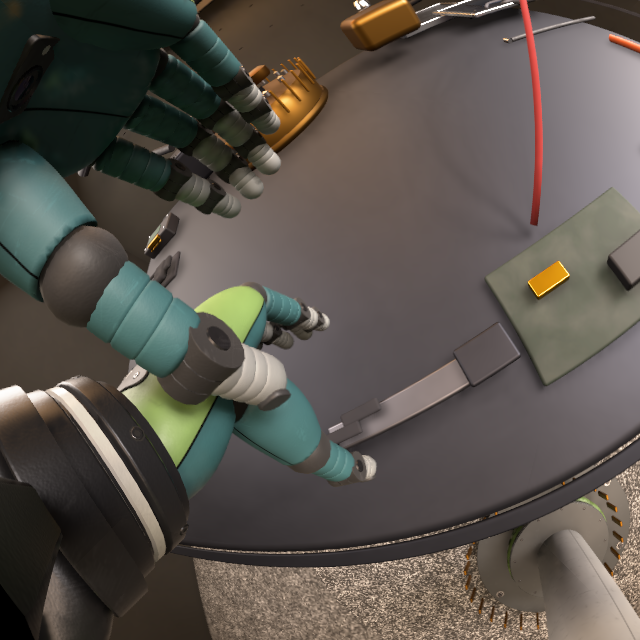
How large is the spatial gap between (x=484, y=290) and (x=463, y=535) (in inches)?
10.25

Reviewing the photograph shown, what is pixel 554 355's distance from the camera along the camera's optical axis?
0.215 meters

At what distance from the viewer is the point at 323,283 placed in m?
0.444

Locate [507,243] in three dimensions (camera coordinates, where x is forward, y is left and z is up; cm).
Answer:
(29.3, -22.5, 9.2)

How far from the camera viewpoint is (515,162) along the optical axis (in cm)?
31.6

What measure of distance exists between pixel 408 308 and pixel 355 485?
218 mm

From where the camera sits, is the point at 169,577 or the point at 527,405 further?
the point at 169,577

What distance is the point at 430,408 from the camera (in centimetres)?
27.7

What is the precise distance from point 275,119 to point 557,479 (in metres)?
0.348

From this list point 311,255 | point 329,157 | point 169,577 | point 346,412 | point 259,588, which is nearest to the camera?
point 346,412

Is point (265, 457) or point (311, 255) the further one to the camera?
point (311, 255)

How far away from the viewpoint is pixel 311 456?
0.112 metres

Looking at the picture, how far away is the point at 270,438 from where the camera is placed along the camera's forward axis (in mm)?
98

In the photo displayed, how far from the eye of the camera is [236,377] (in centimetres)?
6.8

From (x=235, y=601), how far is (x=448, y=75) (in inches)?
92.67

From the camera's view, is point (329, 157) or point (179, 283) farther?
point (179, 283)

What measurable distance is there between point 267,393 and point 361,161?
55.8cm

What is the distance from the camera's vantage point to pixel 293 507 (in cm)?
32.4

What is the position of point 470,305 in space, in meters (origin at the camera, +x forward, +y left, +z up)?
(0.298, -0.168, 0.016)

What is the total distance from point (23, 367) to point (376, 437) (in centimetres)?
191.5

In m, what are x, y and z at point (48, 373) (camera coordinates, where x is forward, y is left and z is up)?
(1.181, 1.606, -0.317)

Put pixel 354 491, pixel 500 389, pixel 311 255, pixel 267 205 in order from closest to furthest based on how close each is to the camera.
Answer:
pixel 500 389 → pixel 354 491 → pixel 311 255 → pixel 267 205

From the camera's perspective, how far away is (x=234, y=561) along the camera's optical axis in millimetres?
327
